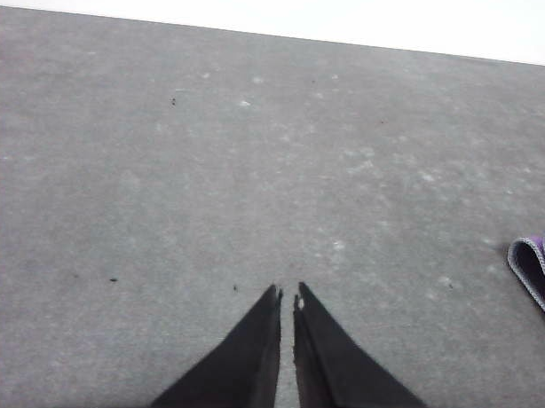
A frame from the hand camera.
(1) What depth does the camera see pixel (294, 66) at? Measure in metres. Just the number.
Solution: 0.582
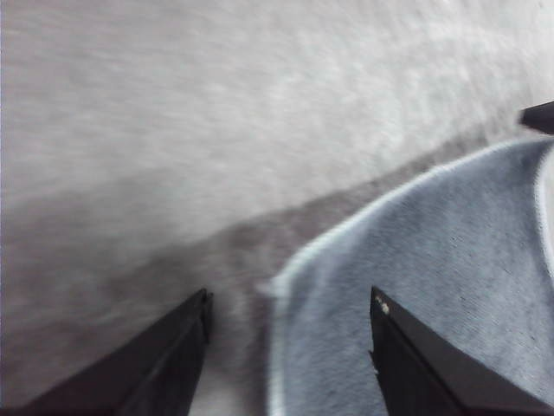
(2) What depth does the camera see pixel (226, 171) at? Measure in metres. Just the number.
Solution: 0.138
